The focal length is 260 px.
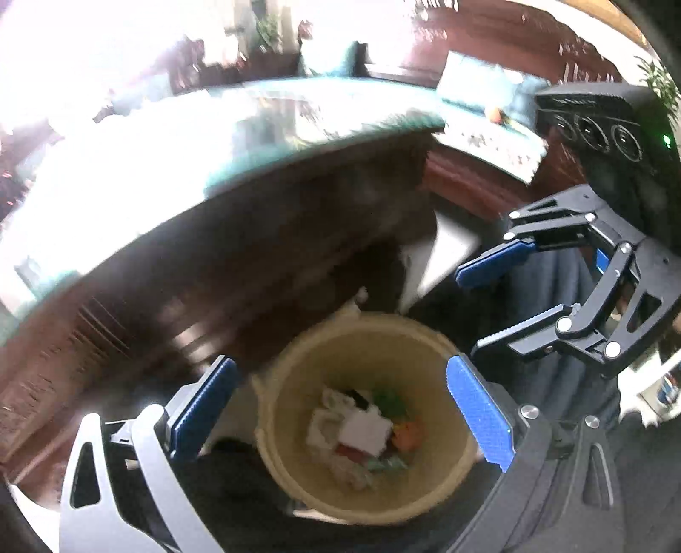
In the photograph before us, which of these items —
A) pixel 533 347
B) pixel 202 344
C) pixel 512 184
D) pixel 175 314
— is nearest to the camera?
pixel 533 347

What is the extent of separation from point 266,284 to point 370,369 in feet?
0.922

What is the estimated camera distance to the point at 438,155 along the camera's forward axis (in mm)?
727

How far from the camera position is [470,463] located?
239mm

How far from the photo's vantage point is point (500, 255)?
14.2cm

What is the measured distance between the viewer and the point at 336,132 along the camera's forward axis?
225mm

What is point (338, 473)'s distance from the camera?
39.6 cm

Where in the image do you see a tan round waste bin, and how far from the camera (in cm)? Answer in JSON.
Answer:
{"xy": [298, 366], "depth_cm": 35.7}

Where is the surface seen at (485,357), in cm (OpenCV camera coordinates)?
(6.7, 3.4, 10.7)

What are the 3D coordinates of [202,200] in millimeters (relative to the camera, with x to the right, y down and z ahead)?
(-99, -60, 160)

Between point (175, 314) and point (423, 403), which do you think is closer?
point (175, 314)

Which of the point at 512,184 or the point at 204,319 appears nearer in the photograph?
the point at 204,319

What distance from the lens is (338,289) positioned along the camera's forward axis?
0.380m

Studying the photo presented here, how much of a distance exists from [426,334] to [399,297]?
18.2 cm

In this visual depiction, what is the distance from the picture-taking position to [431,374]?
38.9 cm

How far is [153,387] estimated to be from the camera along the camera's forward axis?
0.228 meters

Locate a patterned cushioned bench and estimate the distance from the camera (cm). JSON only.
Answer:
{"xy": [486, 129], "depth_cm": 57.1}

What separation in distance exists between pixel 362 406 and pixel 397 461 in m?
0.138

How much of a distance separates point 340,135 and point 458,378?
22.4 cm
